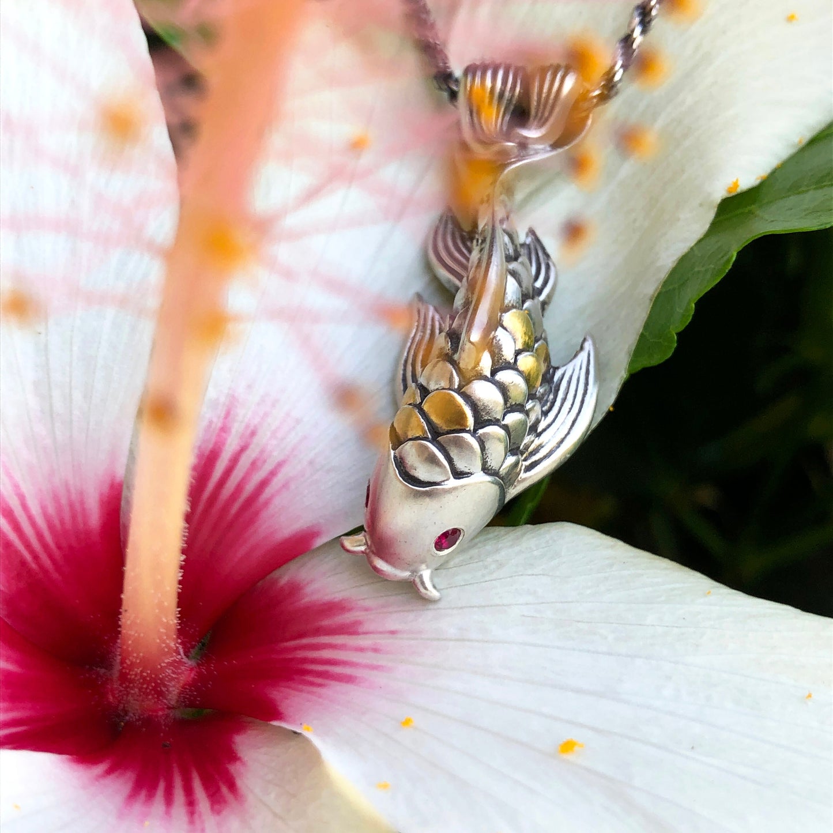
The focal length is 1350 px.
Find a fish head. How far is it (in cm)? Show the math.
Pixel: (420, 522)
Opposite edges: (348, 550), (503, 487)
Size in pixels = √((503 - 348)² + (550 - 487)²) = 167 px
True size ≈ 1.2 cm
Distance = focal length · true size / size in pixels = 1350 · 1.2 / 167 = 9.7 cm
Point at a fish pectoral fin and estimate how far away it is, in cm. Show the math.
Pixel: (561, 417)
Opposite edges: (508, 499), (591, 339)
Size in pixels = √((591 - 508)² + (499 - 339)²) = 180 px
True size ≈ 1.4 cm
Distance = focal length · true size / size in pixels = 1350 · 1.4 / 180 = 10.5 cm
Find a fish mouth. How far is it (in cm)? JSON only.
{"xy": [387, 569], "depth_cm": 9.7}
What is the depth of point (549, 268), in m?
0.105
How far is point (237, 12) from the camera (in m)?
0.085
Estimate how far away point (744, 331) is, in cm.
13.5
